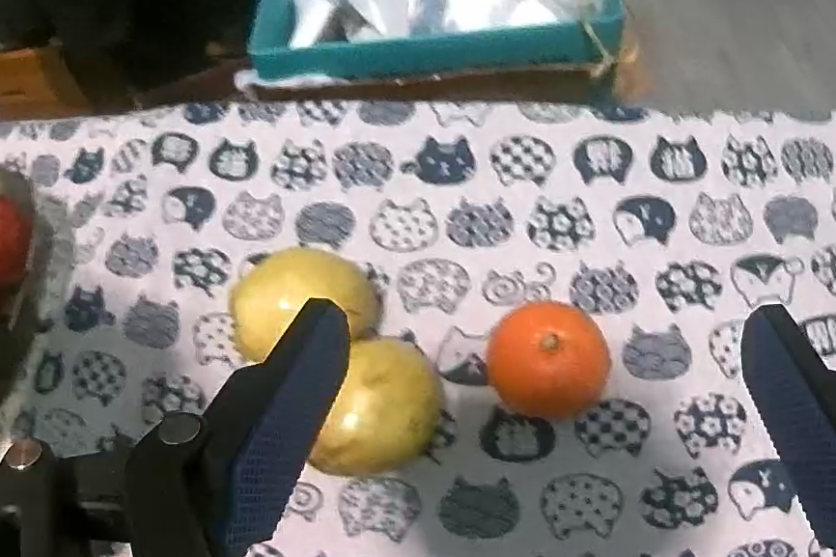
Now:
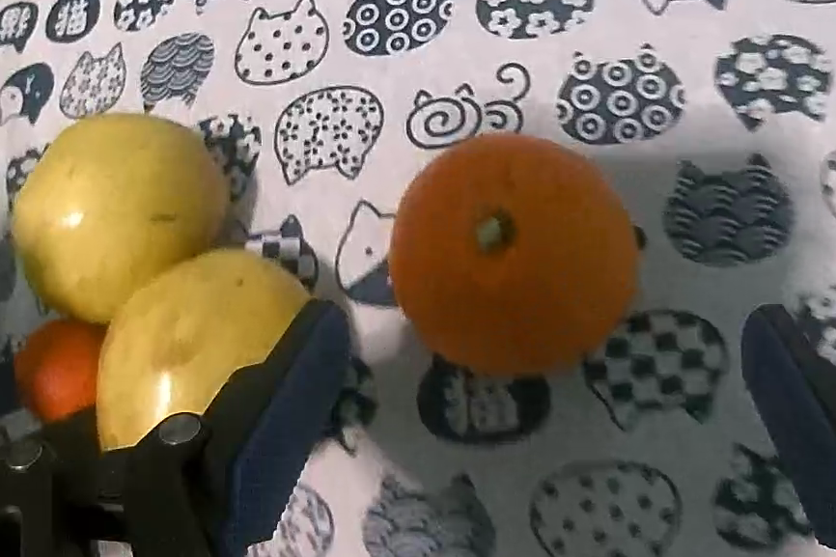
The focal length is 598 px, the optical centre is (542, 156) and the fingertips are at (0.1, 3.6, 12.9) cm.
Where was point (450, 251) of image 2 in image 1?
[526, 351]
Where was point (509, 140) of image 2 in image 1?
[549, 303]
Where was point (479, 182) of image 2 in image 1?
[542, 319]
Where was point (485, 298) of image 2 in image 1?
[545, 378]
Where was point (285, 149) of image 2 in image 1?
[405, 290]
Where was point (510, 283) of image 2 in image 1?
[559, 371]
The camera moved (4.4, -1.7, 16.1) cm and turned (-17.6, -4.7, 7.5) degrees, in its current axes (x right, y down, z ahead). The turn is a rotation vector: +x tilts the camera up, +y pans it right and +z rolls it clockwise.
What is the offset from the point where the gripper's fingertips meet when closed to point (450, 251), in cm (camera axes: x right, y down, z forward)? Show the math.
Same point in image 1: (526, 351)
Lens distortion: small
Corrected for the turn = (526, 351) rotated by (17.6, 4.7, -7.5) degrees = (588, 159)
Parallax in x = 588 - 450 = 138 px
Pixels from centre = 588 - 542 = 46 px
Depth = (focal length × move right - pixels from centre × move ahead) / parallax = (598 × 4.4 - 46 × 16.1) / 138 = (2631.2 - 740.6) / 138 = 1890.6 / 138 = 13.7 cm
Right of the camera = (x - centre x) × depth / focal length = (450 - 542) × 13.7 / 598 = -2.1 cm
Down from the camera = (y - centre y) × depth / focal length = (251 - 156) × 13.7 / 598 = 2.2 cm
Offset = (right, down, depth) - fingertips = (-2.1, 2.2, 13.7) - (0.1, 3.6, 12.9) = (-2.2, -1.4, 0.8) cm
Would closing now pinch that exact spot? maybe
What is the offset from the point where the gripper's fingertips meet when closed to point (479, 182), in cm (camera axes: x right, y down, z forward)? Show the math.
Same point in image 1: (542, 319)
Lens distortion: small
Corrected for the turn = (542, 319) rotated by (17.6, 4.7, -7.5) degrees = (599, 128)
Parallax in x = 599 - 479 = 120 px
Pixels from centre = 599 - 542 = 57 px
Depth = (focal length × move right - pixels from centre × move ahead) / parallax = (598 × 4.4 - 57 × 16.1) / 120 = (2631.2 - 917.7) / 120 = 1713.5 / 120 = 14.3 cm
Right of the camera = (x - centre x) × depth / focal length = (479 - 542) × 14.3 / 598 = -1.5 cm
Down from the camera = (y - centre y) × depth / focal length = (182 - 156) × 14.3 / 598 = 0.6 cm
Offset = (right, down, depth) - fingertips = (-1.5, 0.6, 14.3) - (0.1, 3.6, 12.9) = (-1.6, -3.0, 1.4) cm
Would closing now pinch that exact spot? no
